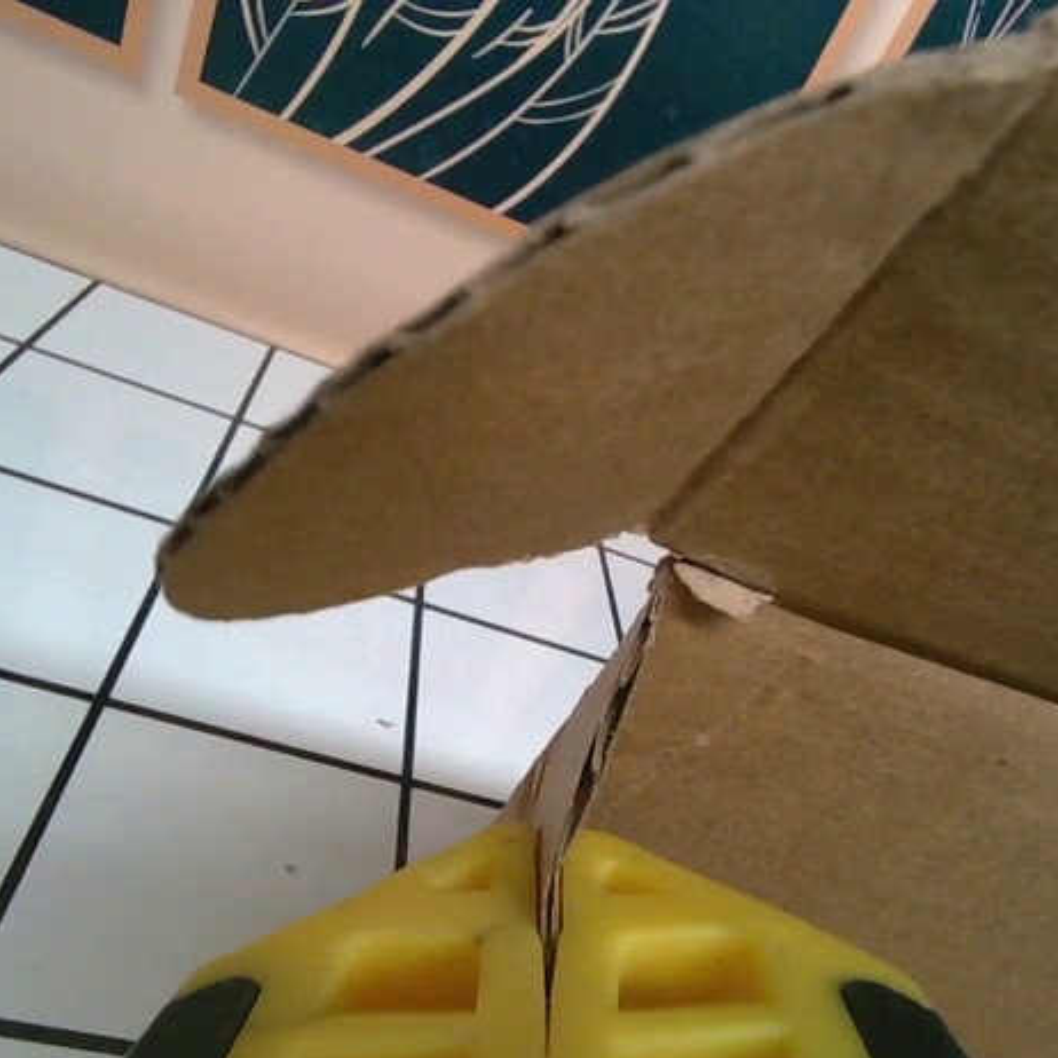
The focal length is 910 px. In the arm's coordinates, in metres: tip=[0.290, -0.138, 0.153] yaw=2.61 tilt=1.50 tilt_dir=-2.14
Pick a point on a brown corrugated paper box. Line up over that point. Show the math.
Brown corrugated paper box: at (901, 349)
Going straight down, the gripper lands at: (535, 884)
Error right in the picture ≈ -0.004 m
Error up in the picture ≈ -0.008 m (measured parallel to the ground, though from here the point appears above the landing spot)
Picture right, in the arm's axes = (cos(yaw), sin(yaw)) = (cos(2.61), sin(2.61)) = (-0.862, 0.507)
Picture up, in the arm's axes = (-sin(yaw), cos(yaw)) = (-0.507, -0.862)
Move = error right * picture right + error up * picture up = -0.004 * (-0.862, 0.507) + (-0.008) * (-0.507, -0.862) = (0.008, 0.005) m
New position = tip + move = (0.290, -0.138) + (0.008, 0.005) = (0.298, -0.133) m
Length of the move = sqrt(0.008^2 + 0.005^2) = 0.009 m
Lined up before moving (within 0.02 m)? 0.009 < 0.02, so yes
